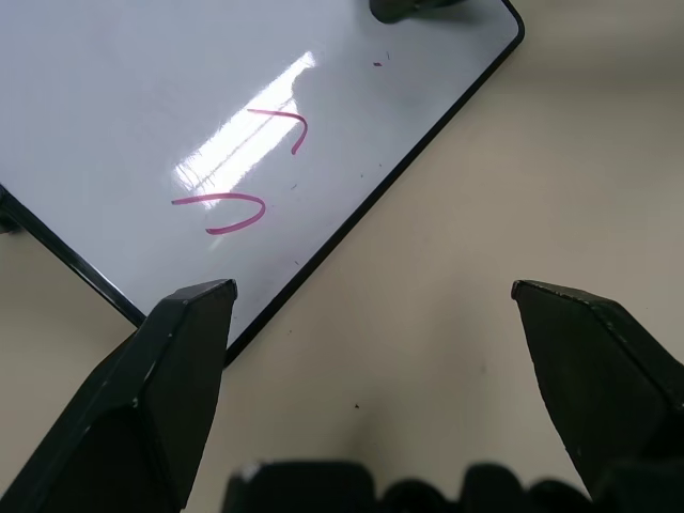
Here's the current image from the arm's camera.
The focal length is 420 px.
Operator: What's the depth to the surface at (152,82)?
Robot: It's about 161mm away.
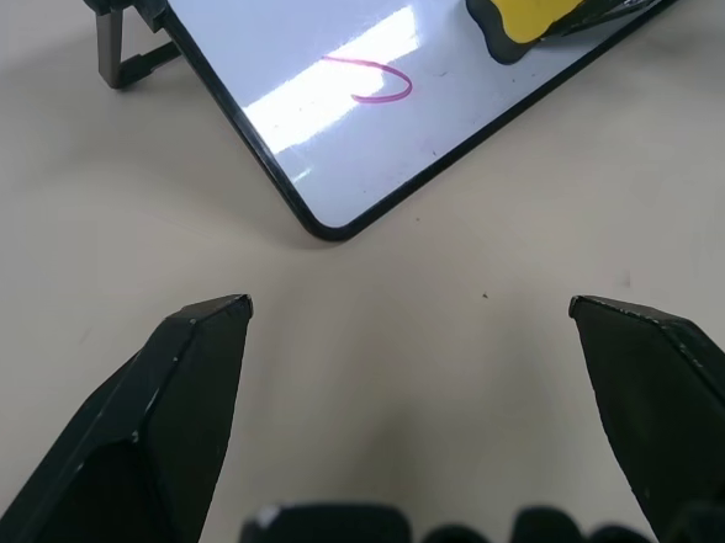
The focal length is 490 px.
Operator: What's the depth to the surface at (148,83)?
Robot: It's about 204mm away.
